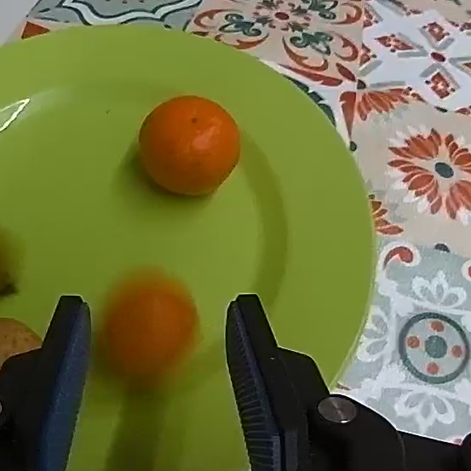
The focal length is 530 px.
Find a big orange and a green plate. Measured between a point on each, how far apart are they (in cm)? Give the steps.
Big orange: pixel (191, 138), depth ≈ 19.8 cm
Green plate: pixel (25, 141), depth ≈ 23.9 cm
Offset across the image ≈ 7.4 cm
Depth offset = 23.9 - 19.8 = 4.1 cm
Total distance = sqrt(offset across the image^2 + depth offset^2) = sqrt(7.4^2 + 4.1^2) = 8.5 cm
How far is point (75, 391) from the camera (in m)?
0.092
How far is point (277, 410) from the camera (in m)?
0.077
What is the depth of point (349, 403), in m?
0.077
